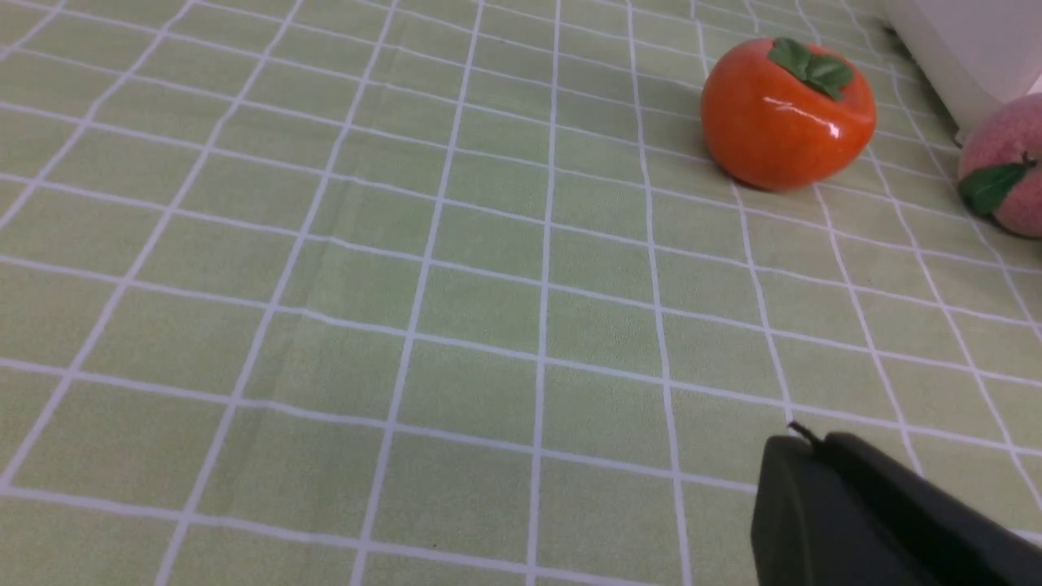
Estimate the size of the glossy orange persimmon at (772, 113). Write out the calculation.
Actual span ≈ 8.1 cm
Edges: (701, 113), (876, 113)
Span in the image = 876 − 701 = 175 px
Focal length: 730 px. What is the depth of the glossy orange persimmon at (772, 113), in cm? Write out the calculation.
Depth = focal length × actual span / span in the image = 730 × 8.1 / 175 = 33.8 cm
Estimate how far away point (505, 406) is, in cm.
23.7
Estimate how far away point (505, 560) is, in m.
0.201
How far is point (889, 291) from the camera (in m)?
0.336
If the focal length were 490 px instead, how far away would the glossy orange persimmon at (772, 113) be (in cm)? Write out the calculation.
Depth = focal length × actual span / span in the image = 490 × 8.1 / 175 = 22.7 cm
